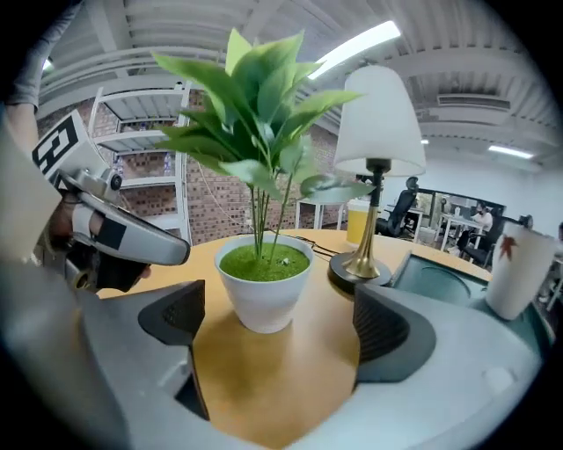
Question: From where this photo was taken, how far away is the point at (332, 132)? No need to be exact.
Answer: 104 inches.

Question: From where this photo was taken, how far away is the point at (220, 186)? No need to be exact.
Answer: 70 inches.

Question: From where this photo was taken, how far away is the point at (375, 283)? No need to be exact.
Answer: 7 inches.

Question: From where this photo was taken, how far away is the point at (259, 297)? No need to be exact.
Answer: 4 inches.

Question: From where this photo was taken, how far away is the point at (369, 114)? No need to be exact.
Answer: 5 inches.

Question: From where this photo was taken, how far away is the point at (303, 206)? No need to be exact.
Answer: 104 inches.

